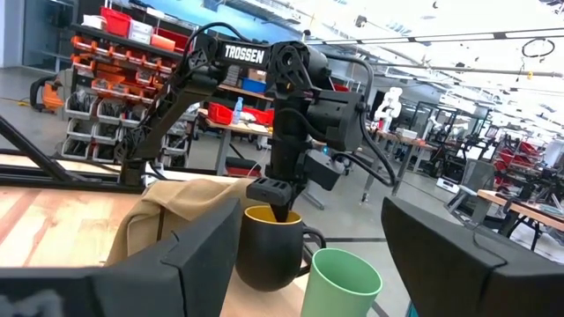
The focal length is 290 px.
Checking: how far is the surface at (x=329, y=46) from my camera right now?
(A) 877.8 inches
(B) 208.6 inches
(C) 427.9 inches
B
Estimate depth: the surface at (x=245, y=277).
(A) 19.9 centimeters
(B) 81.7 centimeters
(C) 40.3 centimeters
C
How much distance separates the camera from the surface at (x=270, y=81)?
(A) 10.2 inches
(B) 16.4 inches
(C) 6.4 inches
B
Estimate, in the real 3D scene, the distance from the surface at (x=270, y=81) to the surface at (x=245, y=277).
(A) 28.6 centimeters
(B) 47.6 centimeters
A
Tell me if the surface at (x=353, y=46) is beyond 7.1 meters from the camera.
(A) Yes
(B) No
B
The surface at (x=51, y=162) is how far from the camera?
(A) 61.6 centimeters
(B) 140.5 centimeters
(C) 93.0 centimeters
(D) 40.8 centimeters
A
